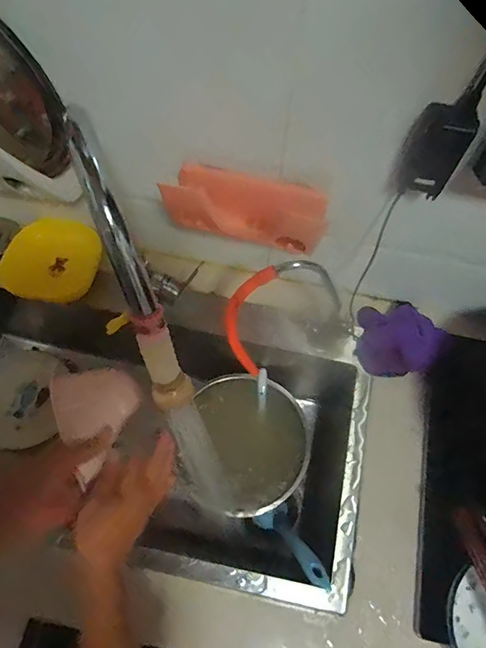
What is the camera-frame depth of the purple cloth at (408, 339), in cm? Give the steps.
Opposite edges: (357, 339), (449, 339)
Real size across the view ≈ 14.3 cm
Apparent size = 449 − 357 = 92 px
Focal length ≈ 410 px
Depth = focal length × real size / apparent size = 410 × 14.3 / 92 = 63.7 cm
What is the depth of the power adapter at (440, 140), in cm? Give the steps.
Opposite edges: (464, 93), (405, 192)
Real size across the view ≈ 11.4 cm
Apparent size = √((464 − 405)² + (192 − 93)²) = 115 px
Depth = focal length × real size / apparent size = 410 × 11.4 / 115 = 40.6 cm
